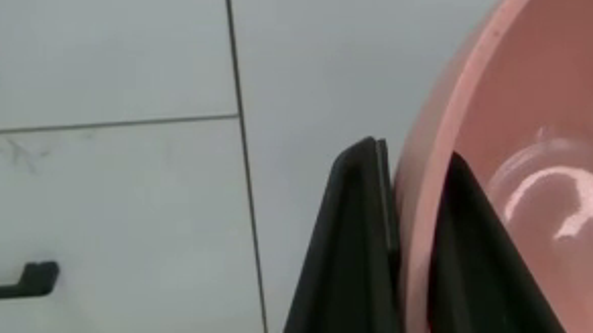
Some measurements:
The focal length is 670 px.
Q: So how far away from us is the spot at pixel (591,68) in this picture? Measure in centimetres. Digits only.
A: 15.6
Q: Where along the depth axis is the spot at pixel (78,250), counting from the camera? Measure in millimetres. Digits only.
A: 452
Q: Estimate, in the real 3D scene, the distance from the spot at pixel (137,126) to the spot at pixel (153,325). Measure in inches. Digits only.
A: 6.9
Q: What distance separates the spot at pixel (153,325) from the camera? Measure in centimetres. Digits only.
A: 49.9
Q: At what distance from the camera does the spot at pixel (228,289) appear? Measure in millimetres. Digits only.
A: 481
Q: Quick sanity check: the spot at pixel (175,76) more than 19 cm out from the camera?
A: Yes
